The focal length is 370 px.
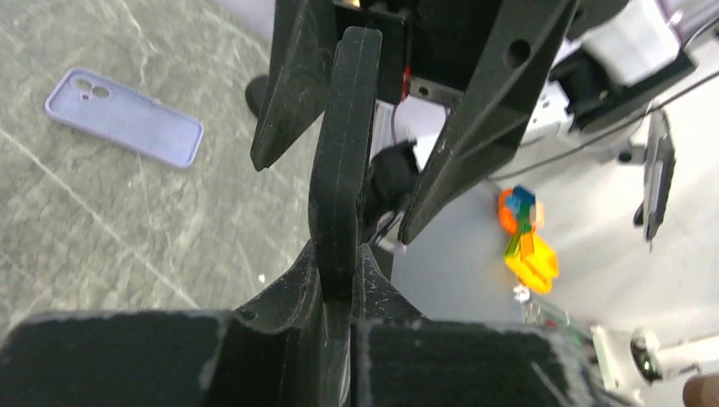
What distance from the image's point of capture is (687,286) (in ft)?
4.830

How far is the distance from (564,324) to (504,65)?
37.13 inches

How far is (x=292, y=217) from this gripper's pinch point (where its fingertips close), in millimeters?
382

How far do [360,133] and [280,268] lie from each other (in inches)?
16.12

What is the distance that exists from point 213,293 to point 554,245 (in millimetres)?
1297

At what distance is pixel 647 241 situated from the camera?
24.08 inches

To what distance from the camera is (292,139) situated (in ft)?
0.624

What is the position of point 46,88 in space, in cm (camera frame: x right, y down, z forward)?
(-33.7, -12.7, 39.1)

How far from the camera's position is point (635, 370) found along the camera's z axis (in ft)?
2.804

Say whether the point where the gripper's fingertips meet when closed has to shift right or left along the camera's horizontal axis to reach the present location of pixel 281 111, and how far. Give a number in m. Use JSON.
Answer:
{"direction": "left", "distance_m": 0.030}

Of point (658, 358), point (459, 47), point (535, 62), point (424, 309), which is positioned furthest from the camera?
point (658, 358)

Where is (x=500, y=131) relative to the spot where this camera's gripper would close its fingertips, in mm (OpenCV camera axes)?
(66, -49, 5)

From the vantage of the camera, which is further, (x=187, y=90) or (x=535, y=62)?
(x=187, y=90)

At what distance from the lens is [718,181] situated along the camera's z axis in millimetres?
1042

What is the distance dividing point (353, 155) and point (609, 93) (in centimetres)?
46.0

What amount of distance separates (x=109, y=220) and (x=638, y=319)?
2.146 meters

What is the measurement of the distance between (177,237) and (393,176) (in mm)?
277

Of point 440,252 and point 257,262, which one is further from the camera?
point 440,252

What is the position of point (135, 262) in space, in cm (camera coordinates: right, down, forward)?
(-22.8, 5.8, 37.0)

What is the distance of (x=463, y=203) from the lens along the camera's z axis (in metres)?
0.835

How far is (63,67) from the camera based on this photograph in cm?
41.1

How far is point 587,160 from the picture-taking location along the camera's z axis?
1016 mm

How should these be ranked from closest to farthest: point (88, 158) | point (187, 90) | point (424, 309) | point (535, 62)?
point (535, 62)
point (88, 158)
point (187, 90)
point (424, 309)

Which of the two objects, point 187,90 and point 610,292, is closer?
point 187,90

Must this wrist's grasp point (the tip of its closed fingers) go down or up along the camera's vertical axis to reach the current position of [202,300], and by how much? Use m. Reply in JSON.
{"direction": "down", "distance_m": 0.085}

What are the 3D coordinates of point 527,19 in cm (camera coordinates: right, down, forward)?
(5.7, -6.3, 12.3)

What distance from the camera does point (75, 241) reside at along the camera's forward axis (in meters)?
0.346
